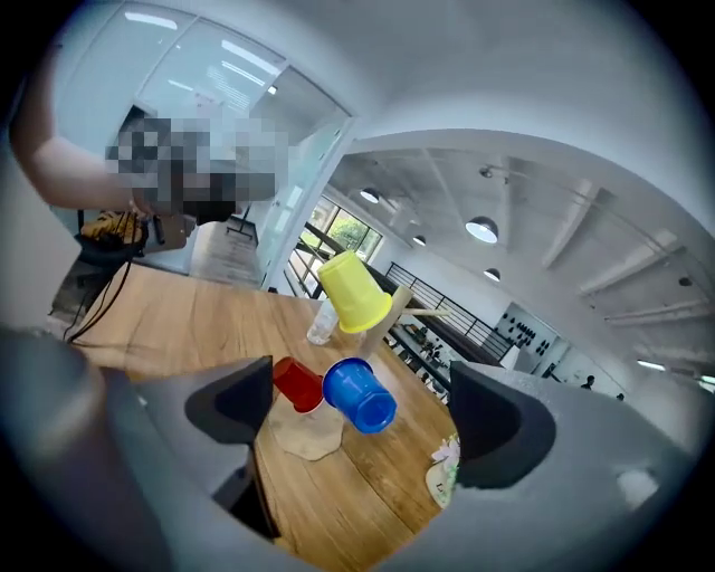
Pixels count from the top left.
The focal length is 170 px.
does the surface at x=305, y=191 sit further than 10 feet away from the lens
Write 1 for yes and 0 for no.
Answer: 0
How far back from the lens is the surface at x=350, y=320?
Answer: 0.6 feet
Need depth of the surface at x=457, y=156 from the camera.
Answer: 8.4 feet
